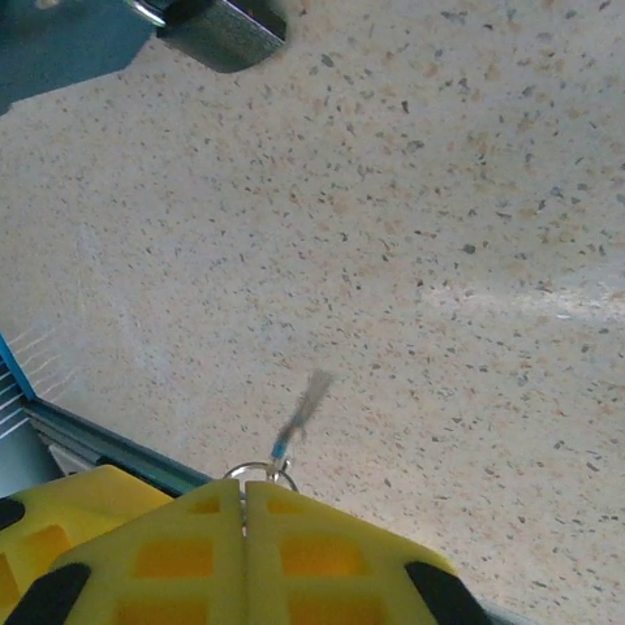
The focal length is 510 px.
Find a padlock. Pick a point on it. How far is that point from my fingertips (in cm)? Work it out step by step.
Where the fingertips would meet: pixel (246, 507), depth ≈ 9.3 cm
Padlock: pixel (229, 35), depth ≈ 15.4 cm
Ahead = object depth - fingertip depth = 15.4 - 9.3 = 6.1 cm
Right of the fingertips ≈ -0.4 cm
Down from the fingertips ≈ -12.0 cm
Distance = √(ahead² + right² + down²) = √(6.1² + (-0.4)² + (-12.0)²) = 13.5 cm
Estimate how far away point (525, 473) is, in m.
0.191
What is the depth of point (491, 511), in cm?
21.4
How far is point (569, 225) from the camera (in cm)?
13.8
